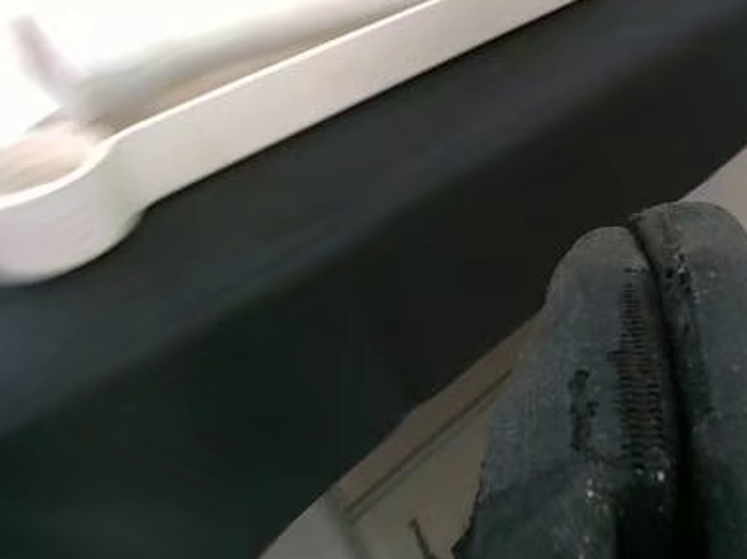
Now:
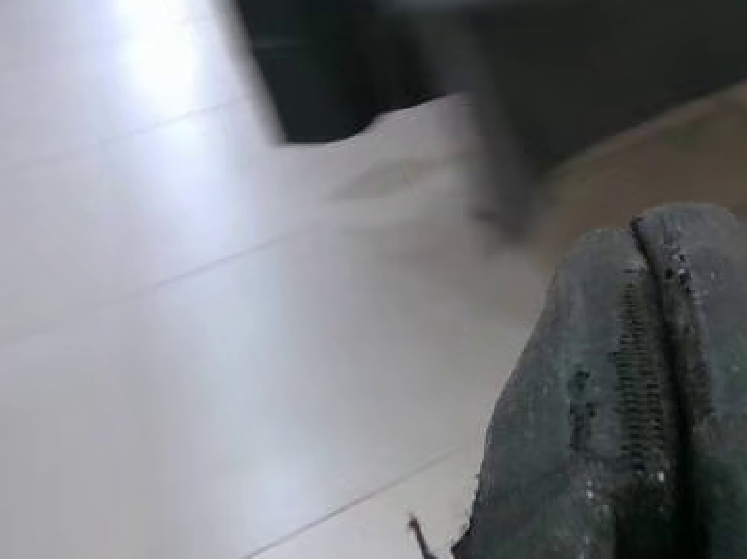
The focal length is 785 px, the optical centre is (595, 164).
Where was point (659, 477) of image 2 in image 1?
on the gripper
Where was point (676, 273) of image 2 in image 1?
on the gripper
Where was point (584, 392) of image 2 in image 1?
on the gripper
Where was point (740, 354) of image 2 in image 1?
on the gripper
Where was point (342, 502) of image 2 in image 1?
out of view
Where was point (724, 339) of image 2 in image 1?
on the gripper
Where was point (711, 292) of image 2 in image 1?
on the gripper
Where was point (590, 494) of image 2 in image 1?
on the gripper
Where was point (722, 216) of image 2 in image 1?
on the gripper
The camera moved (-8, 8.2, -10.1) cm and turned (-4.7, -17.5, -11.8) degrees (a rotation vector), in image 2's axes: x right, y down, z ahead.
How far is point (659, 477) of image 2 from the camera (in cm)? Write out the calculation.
In image 1: it moves with the camera, so can't triangulate
Depth by eye ≈ 6.0 cm
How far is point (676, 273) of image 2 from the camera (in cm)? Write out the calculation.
In image 1: it moves with the camera, so can't triangulate
Depth by eye ≈ 7.7 cm
